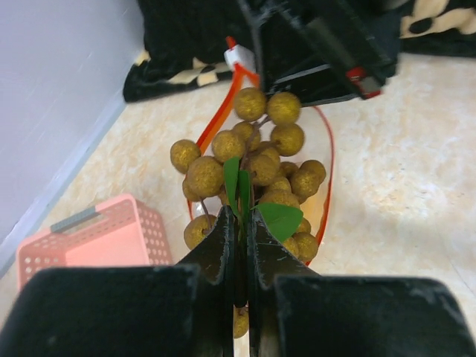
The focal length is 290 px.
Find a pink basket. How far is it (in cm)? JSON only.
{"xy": [117, 232], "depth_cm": 48.6}
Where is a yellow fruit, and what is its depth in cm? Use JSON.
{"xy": [184, 152], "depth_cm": 19.7}
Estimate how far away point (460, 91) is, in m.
0.41
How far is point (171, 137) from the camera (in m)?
0.52
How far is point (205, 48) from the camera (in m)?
0.47
